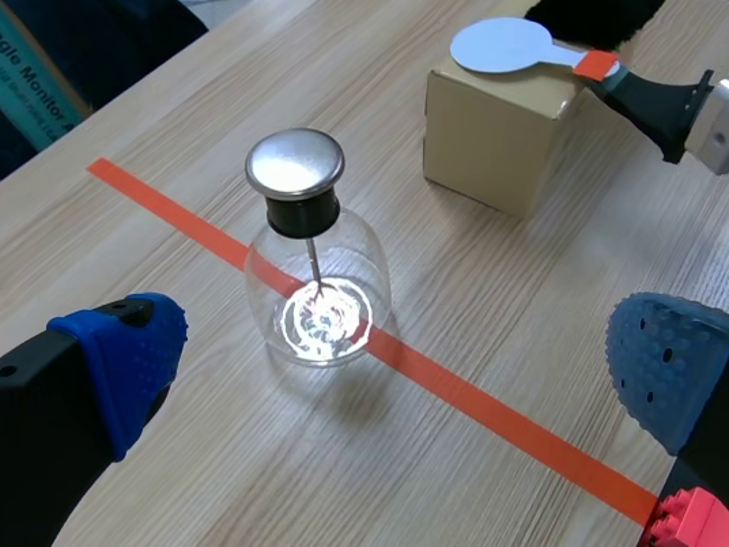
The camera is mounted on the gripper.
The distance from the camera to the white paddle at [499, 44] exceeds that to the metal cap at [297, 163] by 12 centimeters.
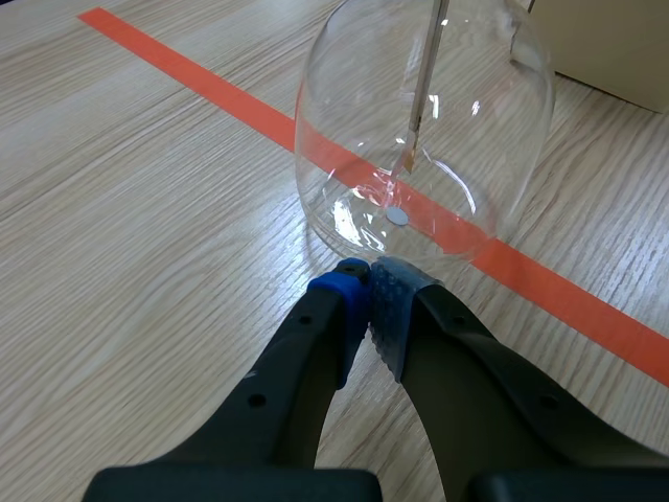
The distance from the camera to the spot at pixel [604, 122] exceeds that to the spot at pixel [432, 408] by 12 centimeters.
